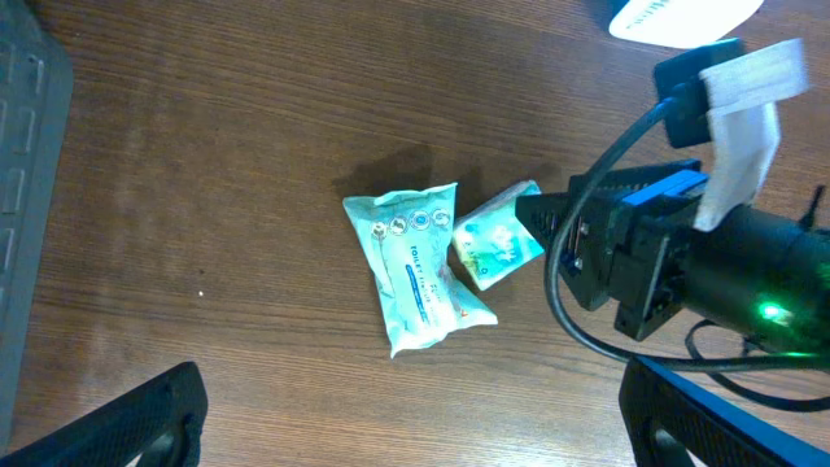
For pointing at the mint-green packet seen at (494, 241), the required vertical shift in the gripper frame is down.
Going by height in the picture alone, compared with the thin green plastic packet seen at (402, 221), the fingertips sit lower.
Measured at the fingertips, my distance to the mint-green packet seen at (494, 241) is 0.22 m.
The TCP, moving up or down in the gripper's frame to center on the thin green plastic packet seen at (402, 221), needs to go 0.05 m down.
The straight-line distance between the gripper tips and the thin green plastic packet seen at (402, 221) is 0.20 m.
